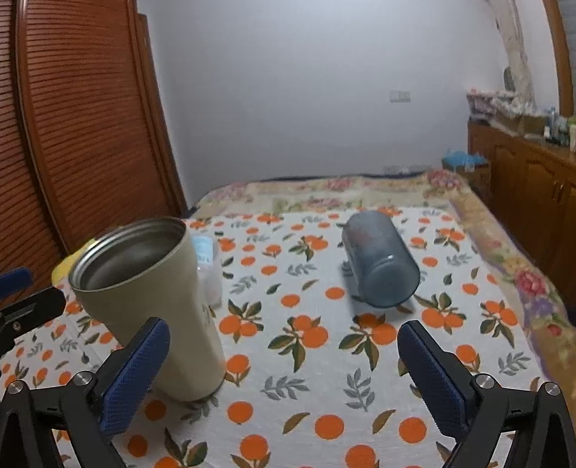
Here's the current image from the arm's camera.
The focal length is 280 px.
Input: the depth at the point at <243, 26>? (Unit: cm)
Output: It's about 173.8 cm away.
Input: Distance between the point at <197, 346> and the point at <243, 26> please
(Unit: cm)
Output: About 234.0 cm apart.
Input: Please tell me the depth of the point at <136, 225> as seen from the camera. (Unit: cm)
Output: Roughly 19.6 cm from the viewpoint.
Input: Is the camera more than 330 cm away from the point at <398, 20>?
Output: Nope.
